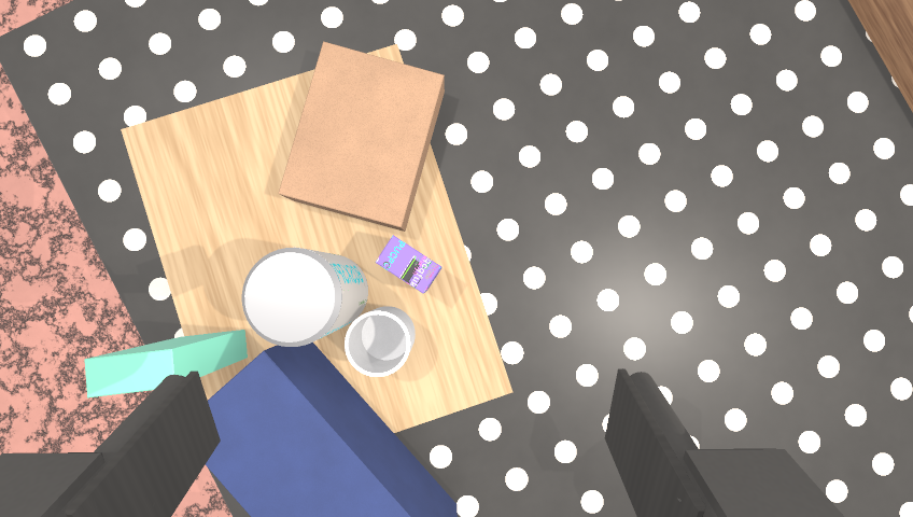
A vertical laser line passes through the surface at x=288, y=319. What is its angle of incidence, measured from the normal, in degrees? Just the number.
0
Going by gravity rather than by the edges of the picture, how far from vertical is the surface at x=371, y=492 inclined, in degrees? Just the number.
90
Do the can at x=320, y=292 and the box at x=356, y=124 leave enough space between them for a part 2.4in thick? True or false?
False
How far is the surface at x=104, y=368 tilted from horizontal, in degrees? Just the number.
0
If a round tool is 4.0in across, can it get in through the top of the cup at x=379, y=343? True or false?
False
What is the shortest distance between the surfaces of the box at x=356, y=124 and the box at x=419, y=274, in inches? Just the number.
0.4
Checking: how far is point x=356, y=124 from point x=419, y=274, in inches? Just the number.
6.1
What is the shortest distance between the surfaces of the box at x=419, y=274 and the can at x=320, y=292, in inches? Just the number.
0.9
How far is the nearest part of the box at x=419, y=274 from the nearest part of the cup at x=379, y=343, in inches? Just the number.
1.2
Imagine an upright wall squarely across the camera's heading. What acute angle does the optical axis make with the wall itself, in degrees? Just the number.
3
